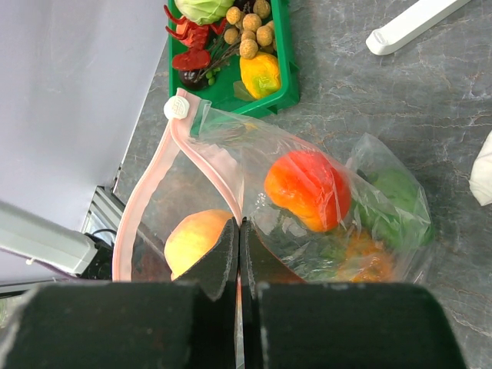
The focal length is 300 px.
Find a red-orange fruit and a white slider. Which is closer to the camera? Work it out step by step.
Red-orange fruit: at (307, 188), depth ≈ 25.5 cm
White slider: at (175, 107), depth ≈ 19.9 cm
Compare the depths: 19.9 < 25.5
Closer: white slider
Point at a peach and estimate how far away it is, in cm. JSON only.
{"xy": [195, 242], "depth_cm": 22.9}
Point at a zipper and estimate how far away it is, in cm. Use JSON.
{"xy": [147, 184], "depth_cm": 21.6}
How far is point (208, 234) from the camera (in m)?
0.229
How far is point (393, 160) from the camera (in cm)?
36.3
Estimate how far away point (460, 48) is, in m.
0.339
